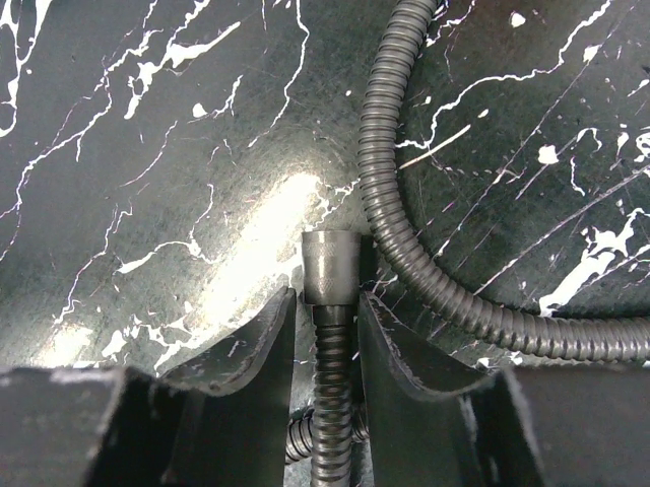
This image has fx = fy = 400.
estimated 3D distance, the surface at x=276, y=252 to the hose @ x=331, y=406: 0.062 m
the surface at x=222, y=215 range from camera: 0.165 m
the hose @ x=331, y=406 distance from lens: 0.142 m
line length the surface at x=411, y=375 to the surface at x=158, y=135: 0.151 m
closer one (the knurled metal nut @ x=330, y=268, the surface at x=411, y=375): the surface at x=411, y=375
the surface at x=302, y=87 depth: 0.156 m
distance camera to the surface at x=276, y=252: 0.160 m
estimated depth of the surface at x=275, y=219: 0.160 m
